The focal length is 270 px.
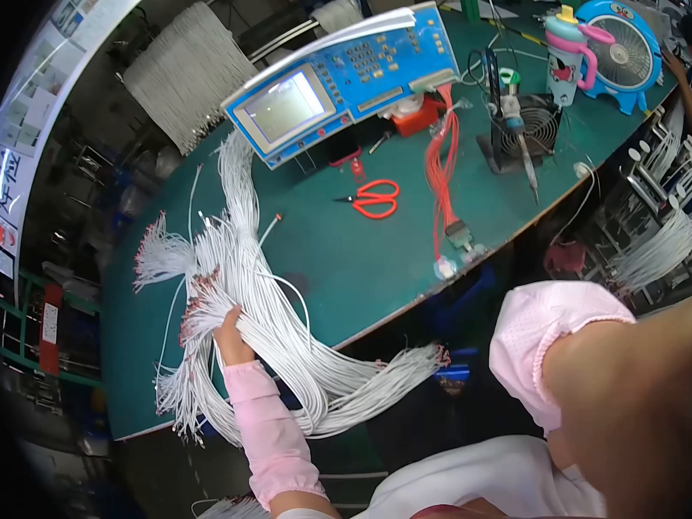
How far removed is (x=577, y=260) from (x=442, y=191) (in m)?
0.896

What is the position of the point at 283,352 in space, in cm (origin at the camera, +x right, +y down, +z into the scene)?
(-10.0, 14.6, 39.3)

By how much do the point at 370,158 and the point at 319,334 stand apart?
355mm

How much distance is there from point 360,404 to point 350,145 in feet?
1.704

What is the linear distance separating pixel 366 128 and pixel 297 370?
0.488m

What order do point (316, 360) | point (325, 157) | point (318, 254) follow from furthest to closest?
point (325, 157)
point (318, 254)
point (316, 360)

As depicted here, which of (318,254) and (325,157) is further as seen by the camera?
(325,157)

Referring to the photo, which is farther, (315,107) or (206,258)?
(206,258)

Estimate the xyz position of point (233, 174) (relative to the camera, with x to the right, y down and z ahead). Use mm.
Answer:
(-296, -217, 624)

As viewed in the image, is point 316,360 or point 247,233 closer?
point 316,360

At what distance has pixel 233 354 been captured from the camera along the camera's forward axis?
1.271 feet

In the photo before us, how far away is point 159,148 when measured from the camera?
2083 mm

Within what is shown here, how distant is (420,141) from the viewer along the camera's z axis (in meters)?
0.492

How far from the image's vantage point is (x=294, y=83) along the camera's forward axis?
14.85 inches

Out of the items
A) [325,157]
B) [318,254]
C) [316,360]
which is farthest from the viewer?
[325,157]

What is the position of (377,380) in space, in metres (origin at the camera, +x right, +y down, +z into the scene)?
(0.055, 0.228, 0.462)

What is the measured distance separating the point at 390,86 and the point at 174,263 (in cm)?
70.0

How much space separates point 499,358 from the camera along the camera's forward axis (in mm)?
128

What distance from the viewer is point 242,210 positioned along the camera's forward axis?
1.846 ft

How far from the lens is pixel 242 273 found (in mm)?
493

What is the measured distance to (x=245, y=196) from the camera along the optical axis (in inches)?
23.10

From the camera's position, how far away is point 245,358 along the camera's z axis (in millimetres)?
390

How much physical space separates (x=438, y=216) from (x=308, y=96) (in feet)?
1.010
